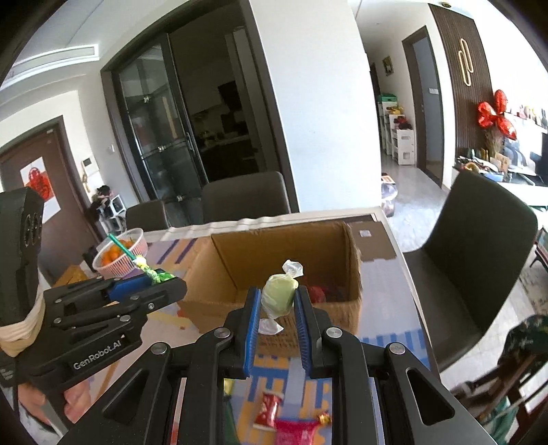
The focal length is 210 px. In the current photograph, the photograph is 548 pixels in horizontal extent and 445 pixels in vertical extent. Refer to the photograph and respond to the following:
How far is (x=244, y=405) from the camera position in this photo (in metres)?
0.235

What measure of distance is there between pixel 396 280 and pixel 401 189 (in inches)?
92.62

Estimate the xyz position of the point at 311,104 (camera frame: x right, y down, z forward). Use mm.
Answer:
(209, -787, 1084)

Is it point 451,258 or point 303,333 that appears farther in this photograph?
point 451,258

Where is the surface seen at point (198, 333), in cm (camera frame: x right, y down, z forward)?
(-15.4, 19.2, 36.4)

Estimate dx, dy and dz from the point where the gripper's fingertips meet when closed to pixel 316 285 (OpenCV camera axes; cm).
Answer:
(7.4, 5.8, 25.5)

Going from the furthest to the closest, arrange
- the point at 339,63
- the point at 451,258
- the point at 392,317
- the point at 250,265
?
the point at 339,63, the point at 451,258, the point at 250,265, the point at 392,317

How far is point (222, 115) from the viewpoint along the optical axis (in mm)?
2798

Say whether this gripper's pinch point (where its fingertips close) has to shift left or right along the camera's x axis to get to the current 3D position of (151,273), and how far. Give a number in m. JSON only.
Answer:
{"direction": "left", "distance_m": 0.113}

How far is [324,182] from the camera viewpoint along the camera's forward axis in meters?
1.364

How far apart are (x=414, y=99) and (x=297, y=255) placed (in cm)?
343.2

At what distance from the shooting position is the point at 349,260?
0.984ft

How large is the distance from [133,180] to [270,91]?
60.18 inches

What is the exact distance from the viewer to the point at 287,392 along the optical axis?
244mm

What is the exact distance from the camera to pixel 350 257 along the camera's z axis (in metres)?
0.295

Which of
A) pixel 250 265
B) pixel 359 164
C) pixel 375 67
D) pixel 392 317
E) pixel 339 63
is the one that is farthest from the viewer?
pixel 375 67

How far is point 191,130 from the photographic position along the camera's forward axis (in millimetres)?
1421

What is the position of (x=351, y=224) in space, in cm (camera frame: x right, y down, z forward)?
(20.7, -3.3, 56.4)

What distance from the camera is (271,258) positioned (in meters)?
0.362

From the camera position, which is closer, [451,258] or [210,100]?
[451,258]

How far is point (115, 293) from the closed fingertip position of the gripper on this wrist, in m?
0.134

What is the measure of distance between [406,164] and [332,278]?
3463 millimetres

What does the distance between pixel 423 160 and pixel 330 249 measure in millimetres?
3476

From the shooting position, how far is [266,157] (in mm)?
1537

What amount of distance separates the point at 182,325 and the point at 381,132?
433.6 cm

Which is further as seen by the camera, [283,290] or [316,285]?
[316,285]

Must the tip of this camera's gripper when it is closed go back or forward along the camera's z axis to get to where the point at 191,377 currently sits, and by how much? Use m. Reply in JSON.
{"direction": "back", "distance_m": 0.079}
